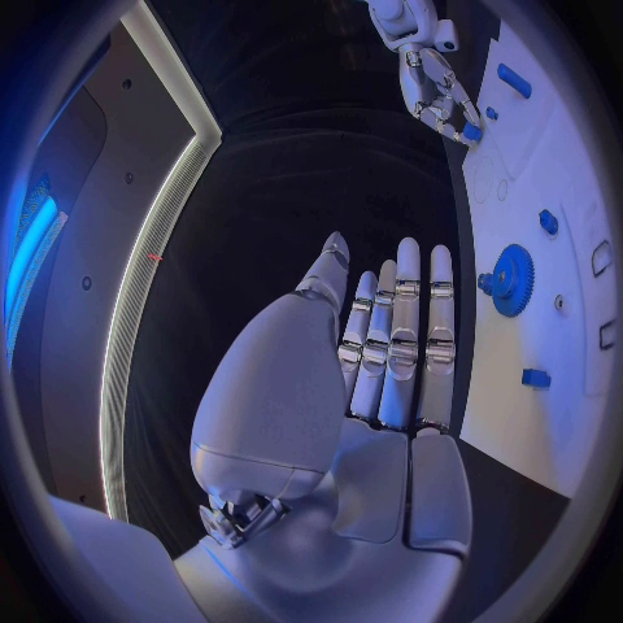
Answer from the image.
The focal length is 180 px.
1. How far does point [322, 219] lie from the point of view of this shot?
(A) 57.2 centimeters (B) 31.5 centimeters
A
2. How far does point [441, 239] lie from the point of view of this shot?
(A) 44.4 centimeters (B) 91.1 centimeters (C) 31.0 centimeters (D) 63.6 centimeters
A
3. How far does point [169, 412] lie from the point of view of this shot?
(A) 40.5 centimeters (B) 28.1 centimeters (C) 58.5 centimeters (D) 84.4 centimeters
C
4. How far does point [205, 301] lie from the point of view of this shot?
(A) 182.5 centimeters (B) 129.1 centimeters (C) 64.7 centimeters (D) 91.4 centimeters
C
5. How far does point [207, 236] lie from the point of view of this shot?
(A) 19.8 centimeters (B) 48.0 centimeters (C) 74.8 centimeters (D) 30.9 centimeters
C
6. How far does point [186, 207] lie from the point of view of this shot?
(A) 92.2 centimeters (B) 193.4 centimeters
A
